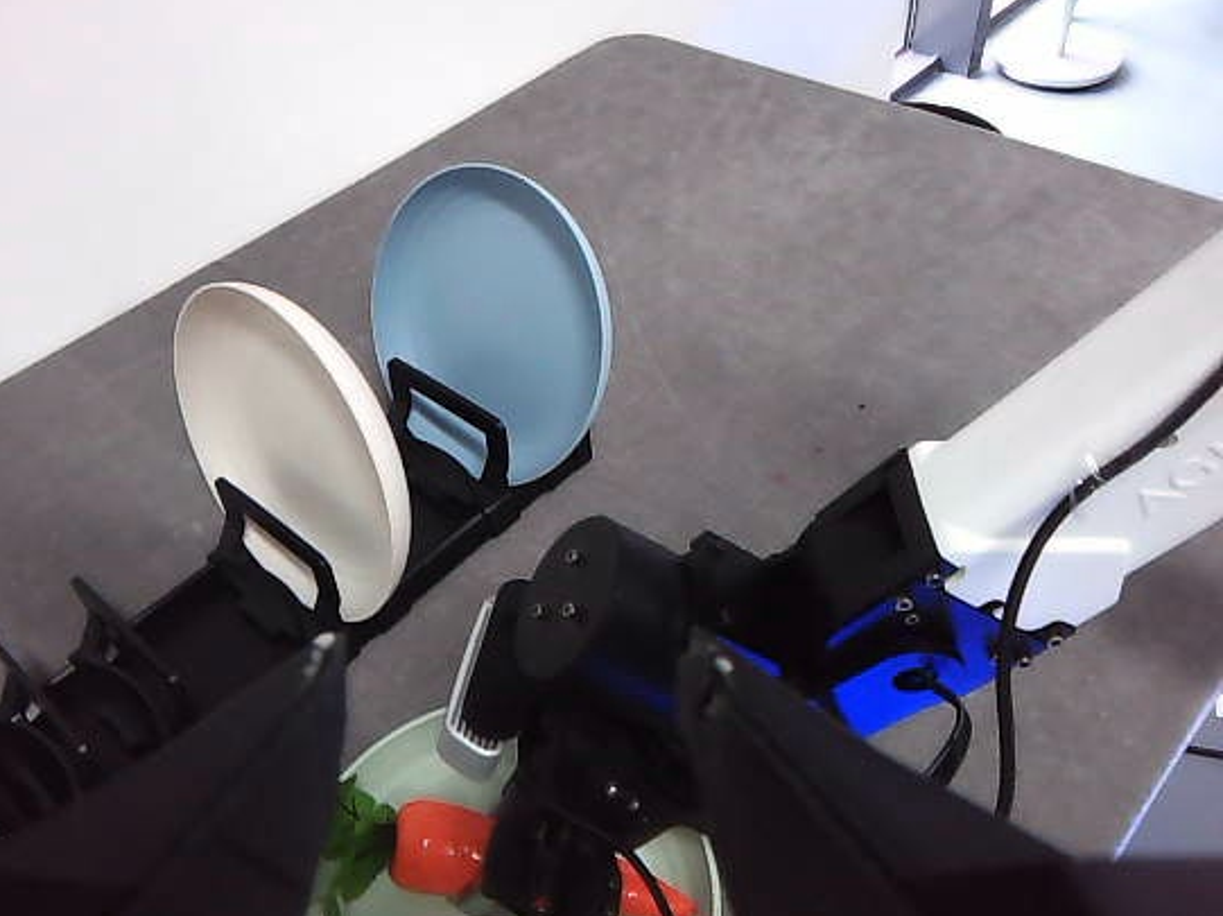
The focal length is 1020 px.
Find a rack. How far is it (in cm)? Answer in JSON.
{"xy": [116, 675], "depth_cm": 57.5}
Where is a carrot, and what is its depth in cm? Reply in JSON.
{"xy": [446, 847], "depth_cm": 47.7}
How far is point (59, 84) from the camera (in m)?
0.754
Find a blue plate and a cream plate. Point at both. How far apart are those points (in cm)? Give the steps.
Blue plate: pixel (496, 313), depth ≈ 65.1 cm
Cream plate: pixel (297, 446), depth ≈ 59.8 cm
Gap across the image ≈ 14.3 cm
Depth gap = 65.1 - 59.8 = 5.3 cm
Distance = sqrt(gap across the image^2 + depth gap^2) = sqrt(14.3^2 + 5.3^2) = 15.3 cm
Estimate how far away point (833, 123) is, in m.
0.966
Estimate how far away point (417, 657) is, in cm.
59.6
